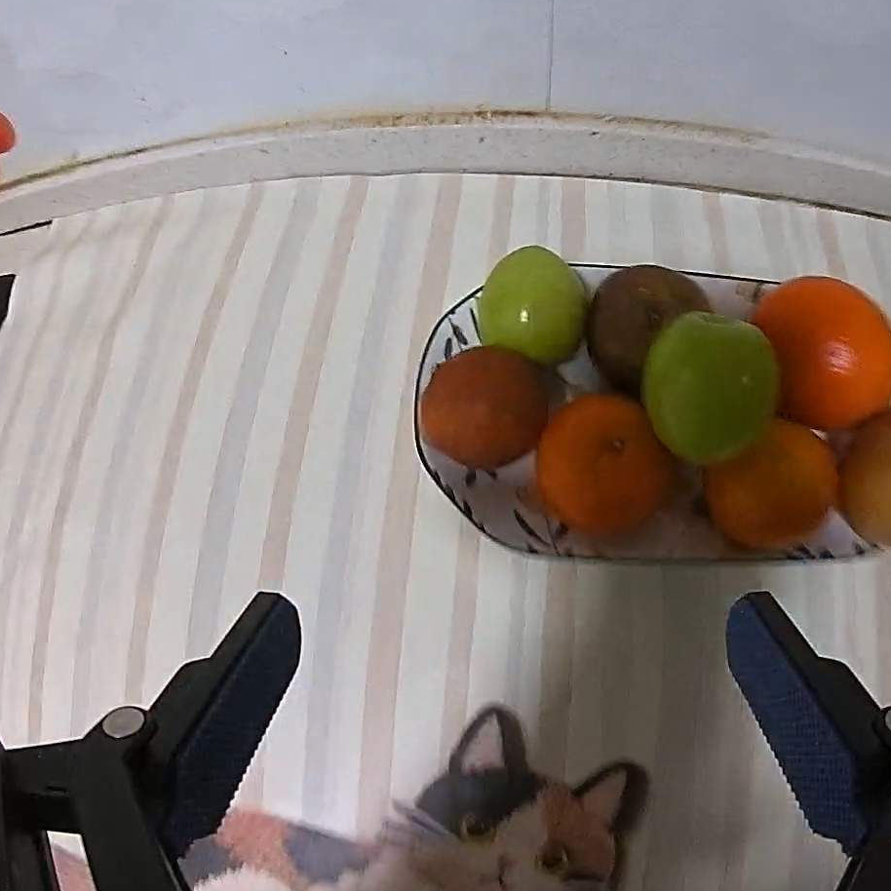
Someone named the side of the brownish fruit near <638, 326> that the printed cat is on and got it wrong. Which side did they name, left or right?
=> Right.
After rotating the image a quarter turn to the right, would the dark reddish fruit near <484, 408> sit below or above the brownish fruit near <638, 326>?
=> Above.
